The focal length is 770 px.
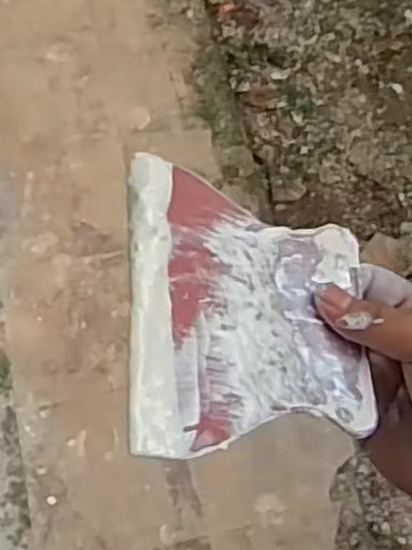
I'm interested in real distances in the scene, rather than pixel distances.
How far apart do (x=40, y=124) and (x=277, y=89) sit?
0.63m

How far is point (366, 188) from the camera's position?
187.7 cm

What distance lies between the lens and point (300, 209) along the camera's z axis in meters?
1.83

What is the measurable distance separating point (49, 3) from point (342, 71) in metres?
0.77

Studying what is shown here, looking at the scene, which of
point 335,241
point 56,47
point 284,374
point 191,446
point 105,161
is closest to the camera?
point 191,446

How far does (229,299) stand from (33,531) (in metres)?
1.18

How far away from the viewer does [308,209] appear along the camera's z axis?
1834 millimetres

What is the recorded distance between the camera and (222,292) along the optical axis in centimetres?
30.1

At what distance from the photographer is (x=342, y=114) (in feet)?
6.50

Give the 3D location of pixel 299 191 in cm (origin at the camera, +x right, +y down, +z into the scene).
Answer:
(23.0, -20.2, 187.1)

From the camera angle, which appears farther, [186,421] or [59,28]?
[59,28]

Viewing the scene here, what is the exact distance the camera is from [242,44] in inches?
82.73

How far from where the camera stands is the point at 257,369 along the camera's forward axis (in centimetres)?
29.2

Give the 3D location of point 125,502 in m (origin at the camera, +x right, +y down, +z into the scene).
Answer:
(-0.144, 0.412, 1.380)

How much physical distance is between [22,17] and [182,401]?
6.134 ft

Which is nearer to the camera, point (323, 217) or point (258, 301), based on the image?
point (258, 301)

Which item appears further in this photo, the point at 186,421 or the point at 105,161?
the point at 105,161

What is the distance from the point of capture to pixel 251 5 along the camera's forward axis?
85.54 inches

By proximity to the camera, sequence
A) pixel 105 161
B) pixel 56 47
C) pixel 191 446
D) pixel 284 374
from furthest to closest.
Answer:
pixel 56 47 → pixel 105 161 → pixel 284 374 → pixel 191 446

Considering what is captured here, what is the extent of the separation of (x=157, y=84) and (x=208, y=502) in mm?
984

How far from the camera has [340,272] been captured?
33.1 centimetres

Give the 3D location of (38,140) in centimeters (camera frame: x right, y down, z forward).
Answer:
(-37.1, -29.8, 175.8)

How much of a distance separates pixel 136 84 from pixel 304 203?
1.584ft
